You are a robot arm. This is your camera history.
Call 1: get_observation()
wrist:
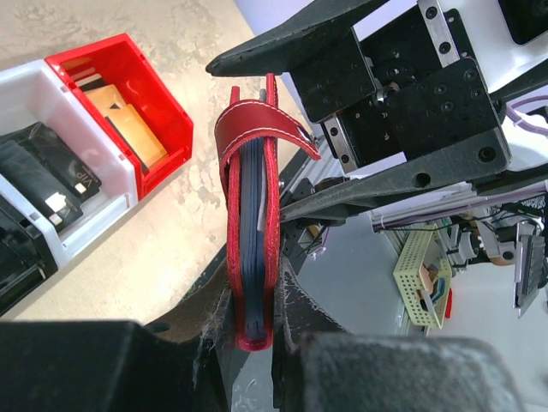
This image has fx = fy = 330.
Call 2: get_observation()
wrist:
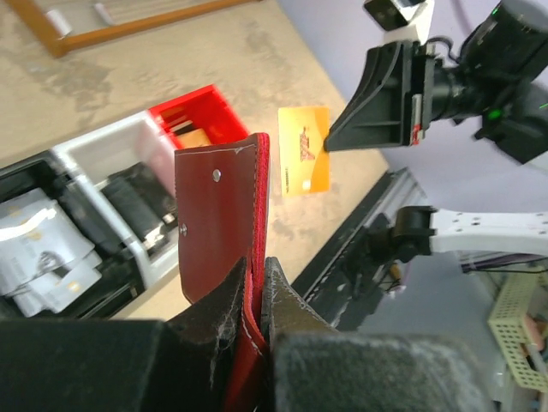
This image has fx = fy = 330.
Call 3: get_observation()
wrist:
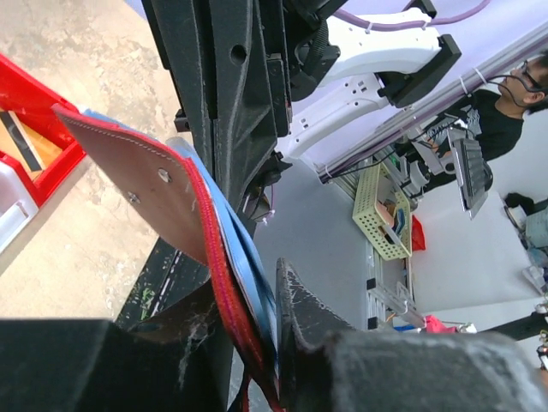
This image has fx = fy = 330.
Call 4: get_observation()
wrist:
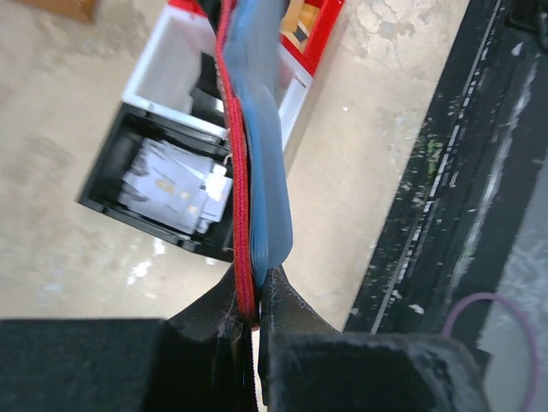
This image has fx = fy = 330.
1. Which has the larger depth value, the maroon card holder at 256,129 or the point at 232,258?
The point at 232,258 is further away.
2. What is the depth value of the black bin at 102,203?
I'd estimate 358 millimetres.
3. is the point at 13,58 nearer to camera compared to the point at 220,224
No.
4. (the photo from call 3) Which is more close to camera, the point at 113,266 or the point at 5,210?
the point at 5,210
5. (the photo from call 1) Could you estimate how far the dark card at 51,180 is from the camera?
370 millimetres or so.
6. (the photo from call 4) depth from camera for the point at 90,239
Roughly 425 millimetres from the viewpoint.
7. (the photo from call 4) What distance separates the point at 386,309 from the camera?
Roughly 396 millimetres from the viewpoint.
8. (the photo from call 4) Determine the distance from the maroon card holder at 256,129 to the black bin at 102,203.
I get 320 millimetres.
